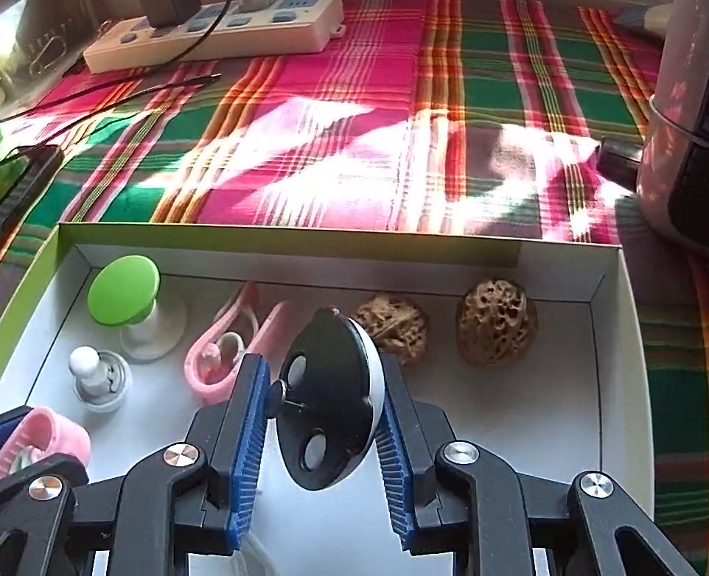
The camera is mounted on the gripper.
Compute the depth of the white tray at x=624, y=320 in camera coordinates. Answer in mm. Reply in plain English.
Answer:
The distance from the camera to the white tray at x=624, y=320 is 132 millimetres.
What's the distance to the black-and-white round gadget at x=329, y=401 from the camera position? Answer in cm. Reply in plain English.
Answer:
The range from the camera to the black-and-white round gadget at x=329, y=401 is 10.7 centimetres.
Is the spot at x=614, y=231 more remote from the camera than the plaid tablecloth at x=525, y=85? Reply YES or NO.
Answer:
NO
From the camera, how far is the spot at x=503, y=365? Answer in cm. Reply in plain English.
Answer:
In this image, the depth of the spot at x=503, y=365 is roughly 15.7 centimetres.
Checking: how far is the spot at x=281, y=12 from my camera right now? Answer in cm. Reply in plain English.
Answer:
The spot at x=281, y=12 appears at a camera distance of 30.0 centimetres.
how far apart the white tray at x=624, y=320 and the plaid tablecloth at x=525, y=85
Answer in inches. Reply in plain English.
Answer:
Taking depth into account, the white tray at x=624, y=320 and the plaid tablecloth at x=525, y=85 are 7.5 inches apart.
